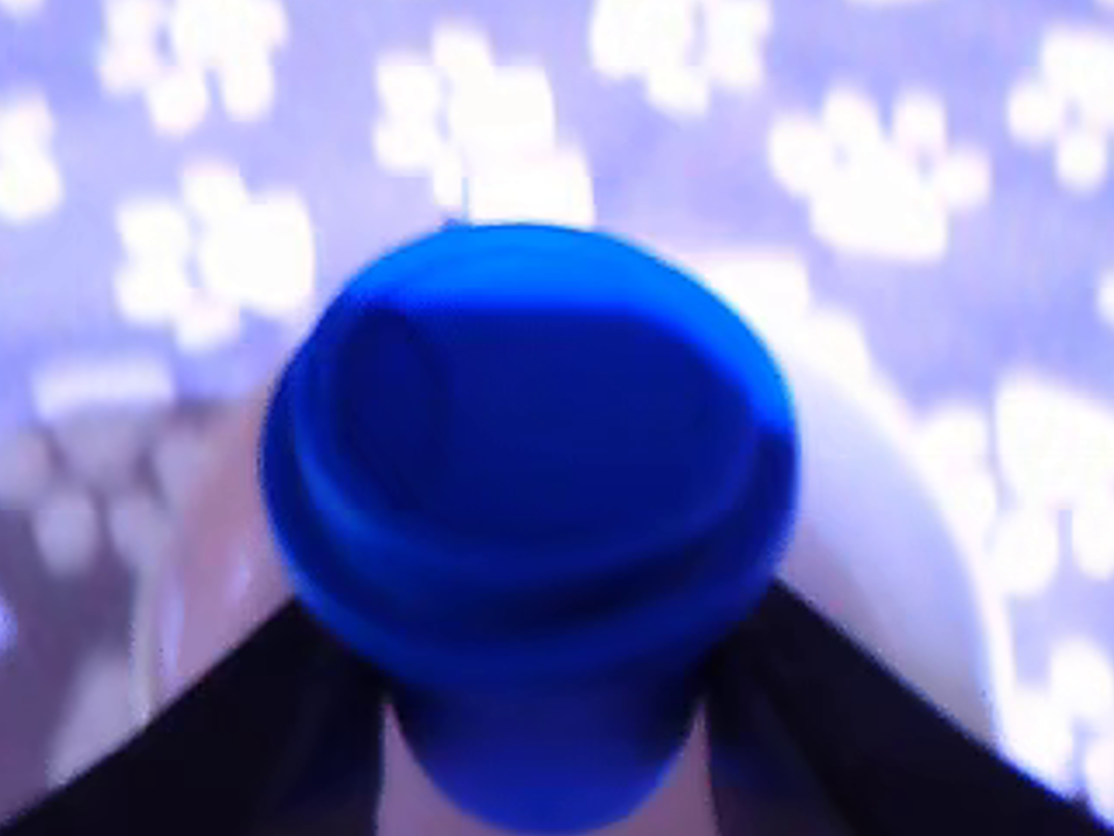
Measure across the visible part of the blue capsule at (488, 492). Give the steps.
Real span ~ 3.0 cm
Endpoints: (283, 378), (729, 626)
Span in pixels = sqrt((729 - 283)**2 + (626 - 378)**2) = 510 px
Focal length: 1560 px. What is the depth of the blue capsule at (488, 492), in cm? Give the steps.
Depth = focal length * real span / span in pixels = 1560 * 3.0 / 510 = 9.2 cm
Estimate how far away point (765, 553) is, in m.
0.09
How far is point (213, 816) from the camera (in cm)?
8.5
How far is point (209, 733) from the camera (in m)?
0.10
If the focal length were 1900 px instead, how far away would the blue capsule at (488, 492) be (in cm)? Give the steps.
Depth = focal length * real span / span in pixels = 1900 * 3.0 / 510 = 11.2 cm
